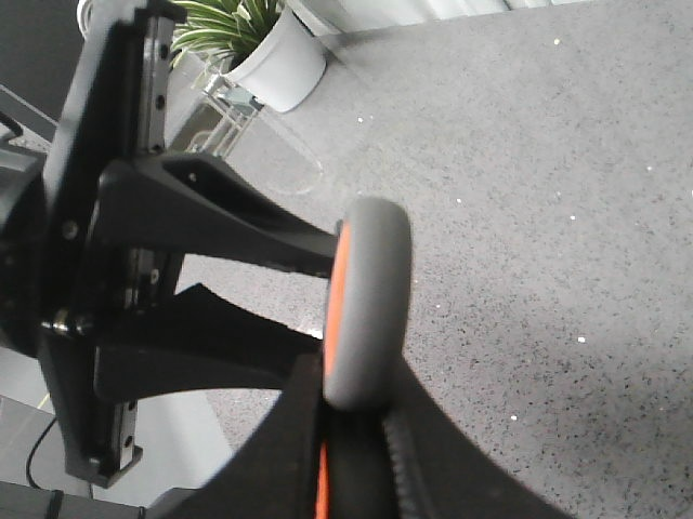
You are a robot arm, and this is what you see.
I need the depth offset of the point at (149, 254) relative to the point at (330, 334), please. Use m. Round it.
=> around 0.09 m
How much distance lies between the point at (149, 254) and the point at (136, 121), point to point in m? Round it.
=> around 0.04 m
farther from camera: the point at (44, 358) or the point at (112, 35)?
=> the point at (44, 358)
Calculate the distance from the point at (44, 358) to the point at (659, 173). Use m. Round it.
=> around 0.42 m
